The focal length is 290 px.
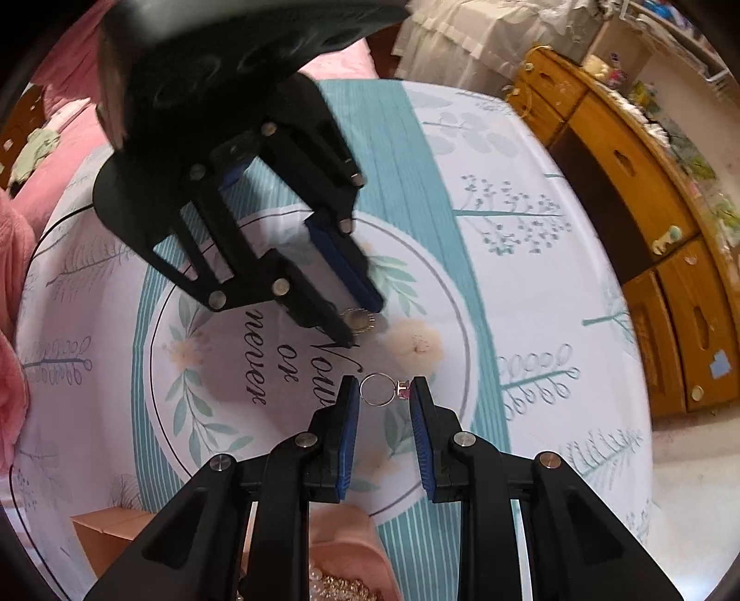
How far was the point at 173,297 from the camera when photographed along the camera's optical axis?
146 mm

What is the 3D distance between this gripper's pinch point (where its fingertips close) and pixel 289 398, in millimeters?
47

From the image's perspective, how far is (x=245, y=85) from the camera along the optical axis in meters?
0.072

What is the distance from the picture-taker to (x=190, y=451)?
0.118m

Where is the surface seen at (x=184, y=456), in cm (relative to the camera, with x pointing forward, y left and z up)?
(11.6, 10.6, -7.9)

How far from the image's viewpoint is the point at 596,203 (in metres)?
0.618

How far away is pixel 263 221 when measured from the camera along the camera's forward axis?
172 millimetres

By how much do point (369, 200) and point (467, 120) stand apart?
0.177 m

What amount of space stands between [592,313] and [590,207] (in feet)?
2.419

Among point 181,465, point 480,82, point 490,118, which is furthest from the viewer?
point 480,82

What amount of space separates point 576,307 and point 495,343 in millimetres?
85

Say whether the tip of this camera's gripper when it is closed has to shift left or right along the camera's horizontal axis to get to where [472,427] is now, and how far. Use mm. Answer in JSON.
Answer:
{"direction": "right", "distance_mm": 50}

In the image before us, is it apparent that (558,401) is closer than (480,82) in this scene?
Yes

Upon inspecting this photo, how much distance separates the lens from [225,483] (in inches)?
2.14

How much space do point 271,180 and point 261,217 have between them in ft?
0.121

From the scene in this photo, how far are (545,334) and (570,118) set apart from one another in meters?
0.881

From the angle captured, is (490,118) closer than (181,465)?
No

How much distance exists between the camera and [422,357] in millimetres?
153

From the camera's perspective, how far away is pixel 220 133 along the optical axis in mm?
81

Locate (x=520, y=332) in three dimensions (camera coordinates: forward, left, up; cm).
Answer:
(16.6, -9.0, -1.2)

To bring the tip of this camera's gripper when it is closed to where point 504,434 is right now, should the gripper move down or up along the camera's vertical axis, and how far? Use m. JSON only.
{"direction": "down", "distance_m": 0.033}

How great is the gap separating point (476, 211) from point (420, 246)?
6.0cm

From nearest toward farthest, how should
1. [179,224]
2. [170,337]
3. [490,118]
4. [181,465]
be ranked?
[179,224]
[181,465]
[170,337]
[490,118]

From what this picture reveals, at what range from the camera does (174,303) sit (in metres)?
0.145

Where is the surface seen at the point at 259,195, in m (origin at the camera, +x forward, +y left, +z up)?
(0.179, 0.085, 0.084)

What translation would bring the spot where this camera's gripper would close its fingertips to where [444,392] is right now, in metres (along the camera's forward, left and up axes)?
(0.018, -0.034, -0.006)

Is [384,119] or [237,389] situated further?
[384,119]
